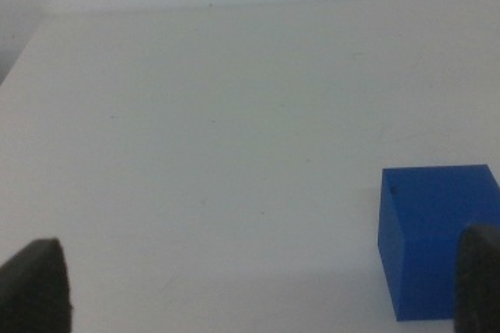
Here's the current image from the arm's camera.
[INFO] measured fingertip distance to the blue cube at (x=444, y=235): 17.3 centimetres.
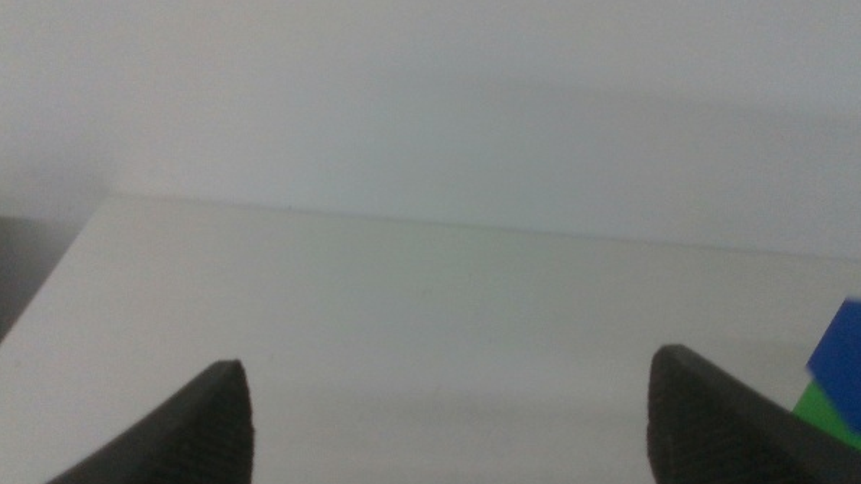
[INFO] measured fingertip distance to the blue cube at (x=854, y=363): 29.4 centimetres.
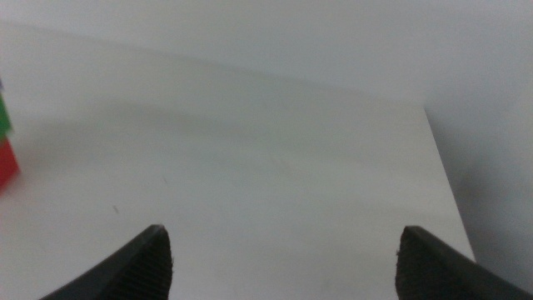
[INFO] measured fingertip distance to the red cube at (x=7, y=165): 35.0 centimetres.
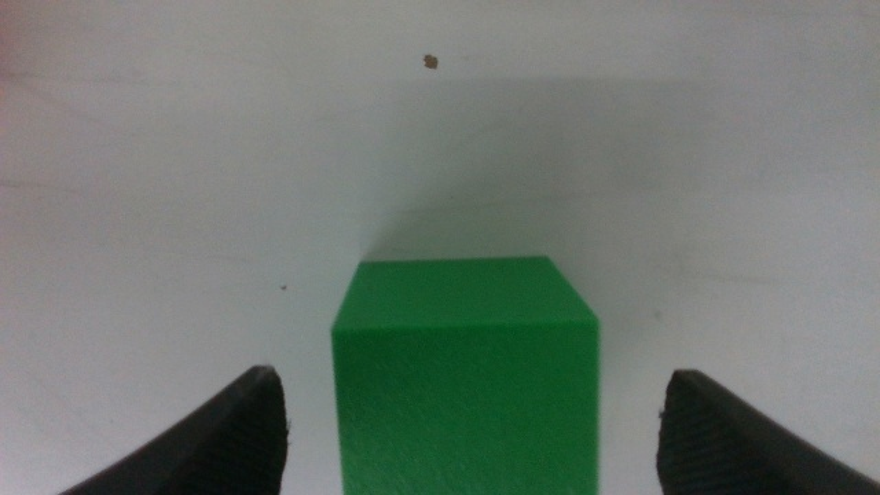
[INFO] measured fingertip distance to the green cube: 0.8 centimetres.
